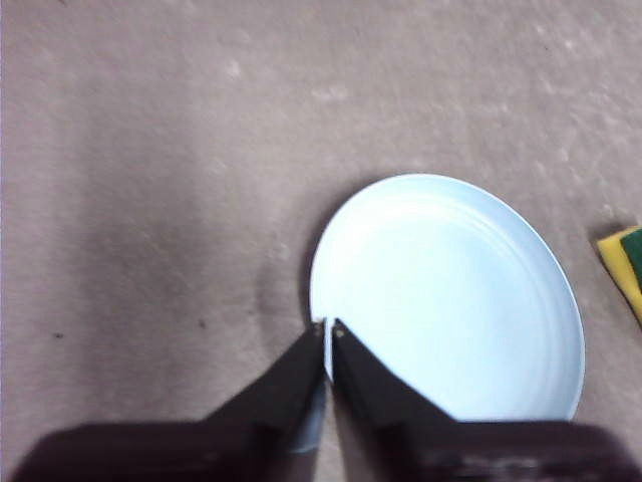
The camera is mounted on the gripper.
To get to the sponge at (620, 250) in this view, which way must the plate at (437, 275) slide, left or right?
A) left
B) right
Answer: B
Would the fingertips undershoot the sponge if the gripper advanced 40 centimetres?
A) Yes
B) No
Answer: B
